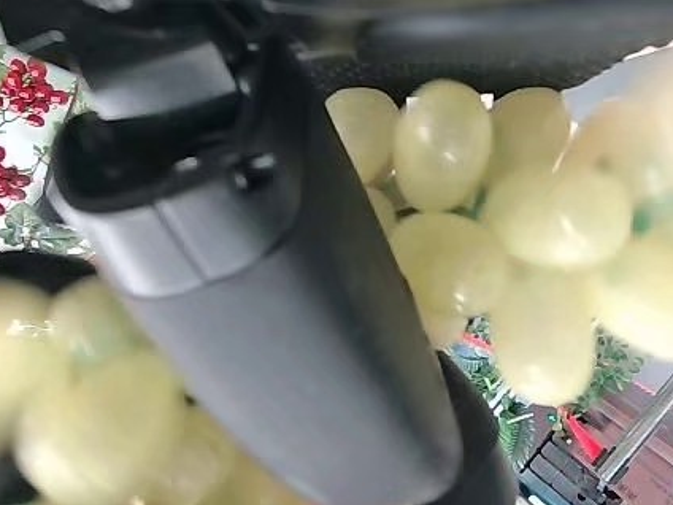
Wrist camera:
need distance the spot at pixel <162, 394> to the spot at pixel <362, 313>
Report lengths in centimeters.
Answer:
7.1 cm.
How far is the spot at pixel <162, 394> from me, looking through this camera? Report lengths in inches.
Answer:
4.9 in.
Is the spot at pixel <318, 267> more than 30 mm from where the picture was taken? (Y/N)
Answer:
Y.
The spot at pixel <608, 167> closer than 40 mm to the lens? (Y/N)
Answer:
N.
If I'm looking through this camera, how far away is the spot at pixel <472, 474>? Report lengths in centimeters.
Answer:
17.4 cm.
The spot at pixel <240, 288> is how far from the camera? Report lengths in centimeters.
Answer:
6.8 cm.
